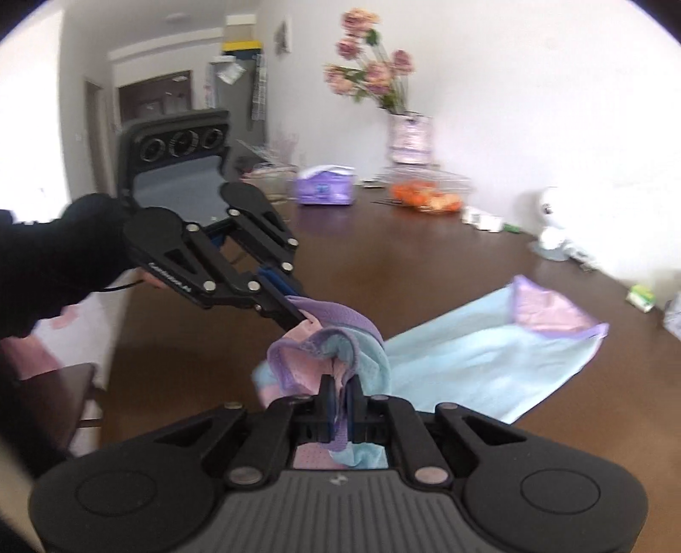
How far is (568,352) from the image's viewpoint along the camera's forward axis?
264 mm

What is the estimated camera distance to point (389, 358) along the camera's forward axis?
0.269m

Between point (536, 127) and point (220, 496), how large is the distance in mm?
778

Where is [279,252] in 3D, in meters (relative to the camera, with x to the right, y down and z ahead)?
(-0.039, -0.034, 0.196)

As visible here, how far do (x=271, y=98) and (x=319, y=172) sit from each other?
2.251 meters

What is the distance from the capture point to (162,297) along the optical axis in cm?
38.6

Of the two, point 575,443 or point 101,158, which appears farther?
point 101,158

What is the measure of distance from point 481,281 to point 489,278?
18 mm

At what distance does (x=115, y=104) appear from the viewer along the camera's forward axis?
2.835m

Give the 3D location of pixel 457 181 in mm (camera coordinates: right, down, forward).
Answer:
(283, -303, 688)

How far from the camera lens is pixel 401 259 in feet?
1.553

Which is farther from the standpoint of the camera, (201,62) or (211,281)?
(201,62)

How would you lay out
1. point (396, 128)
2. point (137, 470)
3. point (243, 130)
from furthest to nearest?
point (243, 130) → point (396, 128) → point (137, 470)

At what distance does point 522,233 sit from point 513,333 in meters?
0.440

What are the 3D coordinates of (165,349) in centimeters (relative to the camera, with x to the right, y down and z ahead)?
(-18.2, 4.6, 29.2)

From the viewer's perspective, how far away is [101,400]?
225 mm

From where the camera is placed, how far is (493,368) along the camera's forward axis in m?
0.249

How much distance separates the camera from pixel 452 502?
0.046 metres

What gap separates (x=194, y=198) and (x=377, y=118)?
118.4cm

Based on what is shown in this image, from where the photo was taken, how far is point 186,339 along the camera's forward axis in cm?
30.7

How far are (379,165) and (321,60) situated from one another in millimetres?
859

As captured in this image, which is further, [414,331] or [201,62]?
[201,62]

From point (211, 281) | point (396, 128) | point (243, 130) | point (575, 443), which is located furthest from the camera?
point (243, 130)
